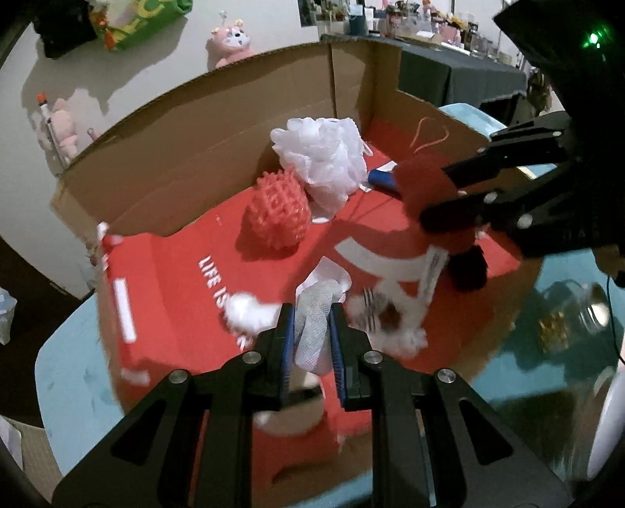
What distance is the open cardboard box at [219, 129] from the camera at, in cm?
around 19 centimetres

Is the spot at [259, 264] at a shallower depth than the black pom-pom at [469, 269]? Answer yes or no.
no

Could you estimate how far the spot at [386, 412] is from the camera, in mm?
around 50 millimetres

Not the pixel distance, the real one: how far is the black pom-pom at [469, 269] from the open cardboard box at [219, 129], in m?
around 0.24 metres

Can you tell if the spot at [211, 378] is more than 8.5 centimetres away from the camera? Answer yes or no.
no

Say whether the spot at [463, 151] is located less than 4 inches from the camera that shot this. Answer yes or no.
no

